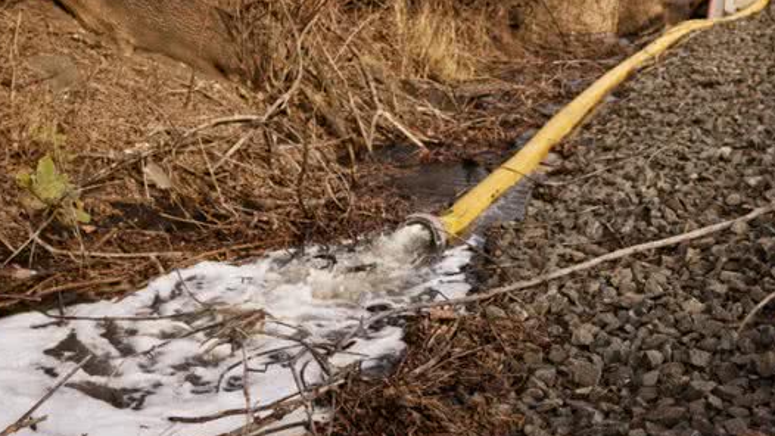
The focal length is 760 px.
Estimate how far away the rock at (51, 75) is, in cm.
535.5
